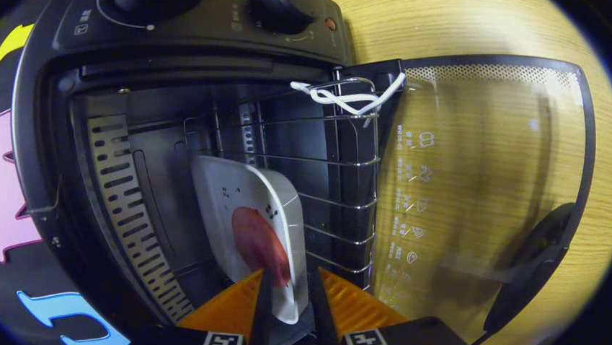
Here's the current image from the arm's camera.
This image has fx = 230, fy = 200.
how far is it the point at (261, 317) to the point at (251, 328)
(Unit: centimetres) The distance is about 1 centimetre.
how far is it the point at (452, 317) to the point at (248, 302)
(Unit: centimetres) The distance is about 17 centimetres.
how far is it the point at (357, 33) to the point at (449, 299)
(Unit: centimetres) The distance is about 24 centimetres.
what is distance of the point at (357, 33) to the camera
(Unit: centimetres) Estimated at 14 centimetres.
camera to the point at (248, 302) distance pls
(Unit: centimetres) Estimated at 9 centimetres.
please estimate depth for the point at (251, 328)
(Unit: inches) Its depth is about 3 inches.
